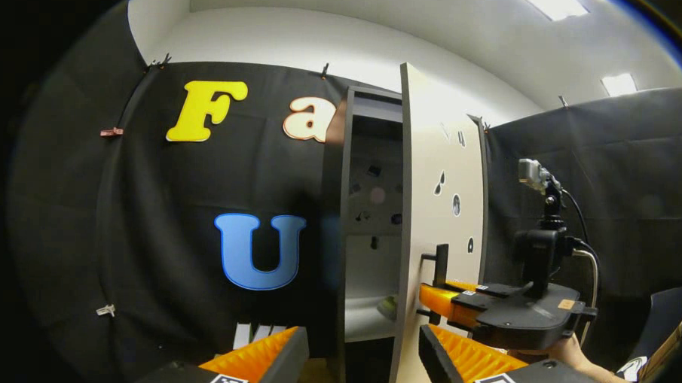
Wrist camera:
What's the z-distance of the surface at (192, 192) from the camera? I need it in cm. Number only.
72.6

How far is it from the surface at (296, 150) over to the surface at (306, 143)? I need it in cm. Number only.
5.1

Pick the farther one: the surface at (411, 53) or the surface at (306, 143).
surface at (411, 53)

What's the range from the camera to the surface at (387, 368)? I need it in cm. Number only.
51.0

How far does the surface at (353, 145) lie from the point of view of this shot? I need it in cm. Number only.
84.1

